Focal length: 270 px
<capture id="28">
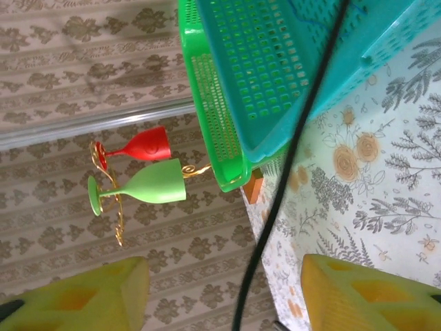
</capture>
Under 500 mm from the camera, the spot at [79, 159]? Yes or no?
No
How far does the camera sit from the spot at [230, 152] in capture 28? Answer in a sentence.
The spot at [230, 152] in capture 28 sits about 573 mm away.
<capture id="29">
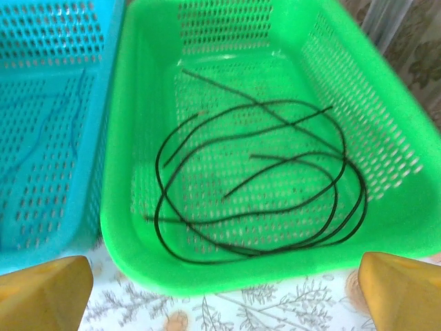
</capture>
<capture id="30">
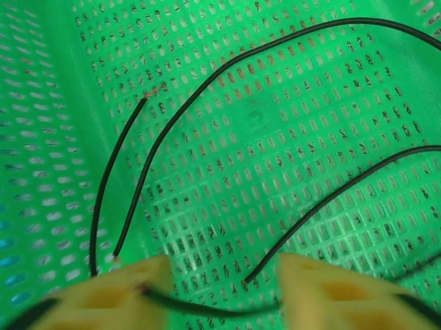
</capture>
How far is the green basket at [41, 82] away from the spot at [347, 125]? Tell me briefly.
Somewhere around 176 mm.
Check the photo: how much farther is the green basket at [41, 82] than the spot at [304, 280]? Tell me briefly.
About 80 mm further away.
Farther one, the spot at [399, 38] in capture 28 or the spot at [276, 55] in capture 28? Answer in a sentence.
I think the spot at [276, 55] in capture 28.
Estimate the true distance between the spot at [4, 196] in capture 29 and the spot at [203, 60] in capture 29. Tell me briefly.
approx 312 mm
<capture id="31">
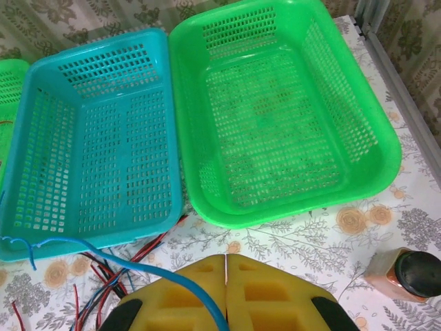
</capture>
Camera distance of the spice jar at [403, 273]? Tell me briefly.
Maybe 266 mm.
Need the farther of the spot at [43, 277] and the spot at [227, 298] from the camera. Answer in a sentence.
The spot at [43, 277] is farther.
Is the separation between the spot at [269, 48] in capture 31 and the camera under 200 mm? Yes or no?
No
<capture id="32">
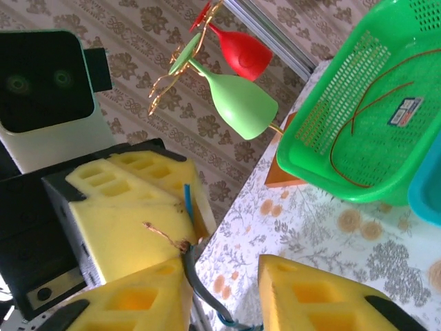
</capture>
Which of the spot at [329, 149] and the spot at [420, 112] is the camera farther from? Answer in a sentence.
The spot at [329, 149] is further.
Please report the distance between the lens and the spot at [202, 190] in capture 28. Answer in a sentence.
Its depth is about 864 mm.
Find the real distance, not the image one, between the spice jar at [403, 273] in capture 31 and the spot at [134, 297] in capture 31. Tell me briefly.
Straight line: 295 mm.
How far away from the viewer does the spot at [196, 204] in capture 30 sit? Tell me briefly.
Maybe 162 mm.
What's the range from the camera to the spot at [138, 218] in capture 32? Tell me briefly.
Roughly 83 mm.
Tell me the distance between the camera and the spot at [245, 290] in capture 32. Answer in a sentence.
The spot at [245, 290] in capture 32 sits about 525 mm away.
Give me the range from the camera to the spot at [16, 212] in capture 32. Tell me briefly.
Close to 114 mm.
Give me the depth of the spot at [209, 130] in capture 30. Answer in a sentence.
I'd estimate 165 mm.
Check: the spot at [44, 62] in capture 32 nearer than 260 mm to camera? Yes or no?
Yes
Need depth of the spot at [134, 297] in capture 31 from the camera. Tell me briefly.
65 mm.
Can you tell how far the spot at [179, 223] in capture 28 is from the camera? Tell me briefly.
Approximately 827 mm.
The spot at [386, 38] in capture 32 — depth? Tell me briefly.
Depth: 510 mm.
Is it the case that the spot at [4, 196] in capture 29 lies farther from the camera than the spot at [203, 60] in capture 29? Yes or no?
No
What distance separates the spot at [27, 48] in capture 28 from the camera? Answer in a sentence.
It's about 538 mm away.
